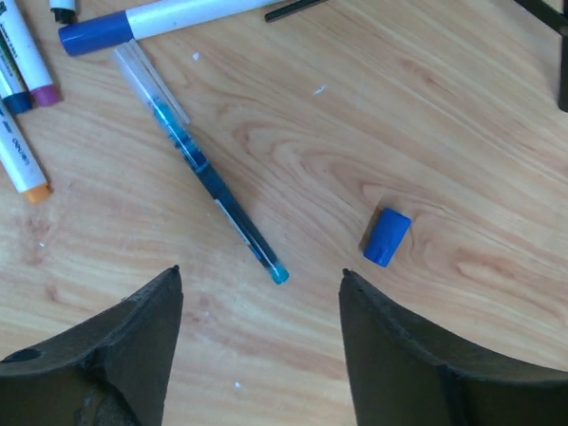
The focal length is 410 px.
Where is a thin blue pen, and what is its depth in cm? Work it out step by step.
Position in the image: (138, 71)
Edge pixels: (120, 45), (283, 282)
Apparent span = sqrt((283 - 120)**2 + (282 - 45)**2) = 288 px
Physical span ~ 14.2 cm
Depth = focal length * physical span / apparent span = 410 * 14.2 / 288 = 20.2 cm
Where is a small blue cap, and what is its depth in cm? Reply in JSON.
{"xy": [18, 101], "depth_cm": 17.8}
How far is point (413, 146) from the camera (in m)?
0.23
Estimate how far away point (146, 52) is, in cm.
19.1
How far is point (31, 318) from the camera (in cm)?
21.1
